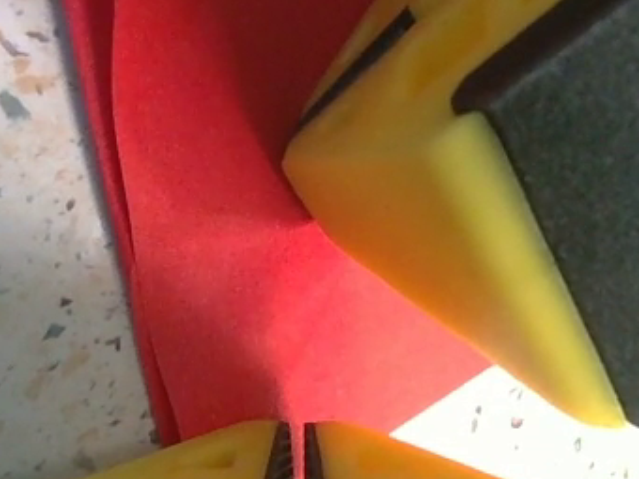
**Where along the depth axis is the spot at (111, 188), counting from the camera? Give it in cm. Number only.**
7.4

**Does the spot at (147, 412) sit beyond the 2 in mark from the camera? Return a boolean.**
True

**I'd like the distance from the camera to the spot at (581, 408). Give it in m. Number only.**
0.066

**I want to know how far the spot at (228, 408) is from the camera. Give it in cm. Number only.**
9.0

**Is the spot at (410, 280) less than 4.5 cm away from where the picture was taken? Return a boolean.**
False

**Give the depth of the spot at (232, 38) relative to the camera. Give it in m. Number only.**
0.079

